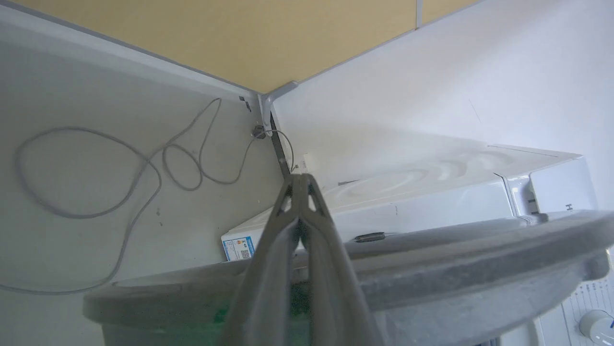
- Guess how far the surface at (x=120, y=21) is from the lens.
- 488 mm
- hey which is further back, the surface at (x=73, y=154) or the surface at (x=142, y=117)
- The surface at (x=142, y=117)
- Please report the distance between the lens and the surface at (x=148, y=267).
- 535 mm
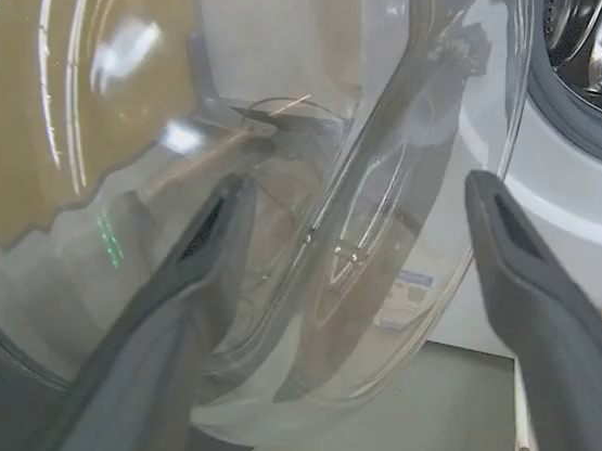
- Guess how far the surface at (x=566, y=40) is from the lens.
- 747 mm
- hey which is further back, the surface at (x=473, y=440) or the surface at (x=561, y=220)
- The surface at (x=473, y=440)
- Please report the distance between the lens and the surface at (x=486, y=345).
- 673 mm
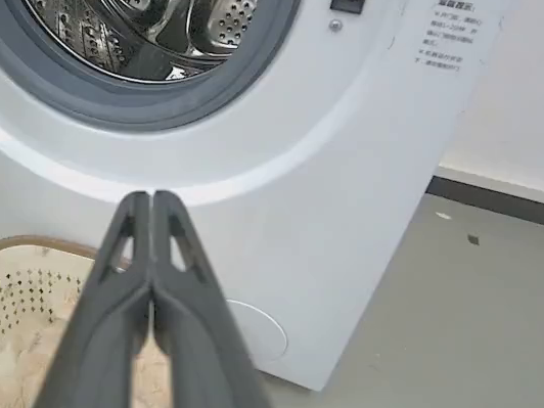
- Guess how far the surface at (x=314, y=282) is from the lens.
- 530 mm
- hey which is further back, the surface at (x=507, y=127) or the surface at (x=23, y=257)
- The surface at (x=507, y=127)
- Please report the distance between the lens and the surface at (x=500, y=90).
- 889 mm
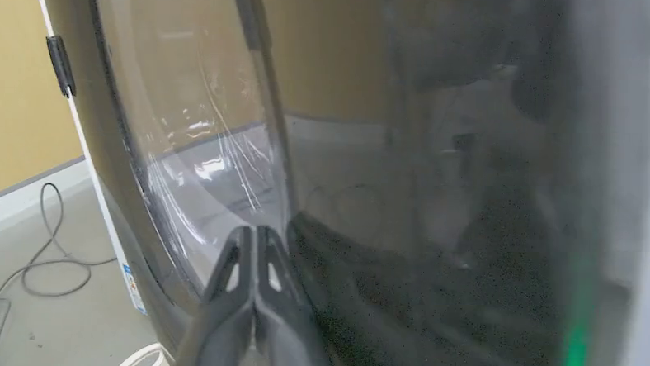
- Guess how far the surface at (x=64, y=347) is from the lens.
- 598 mm
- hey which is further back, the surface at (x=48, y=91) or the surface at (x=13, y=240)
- The surface at (x=48, y=91)
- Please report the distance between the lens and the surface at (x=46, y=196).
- 988 mm
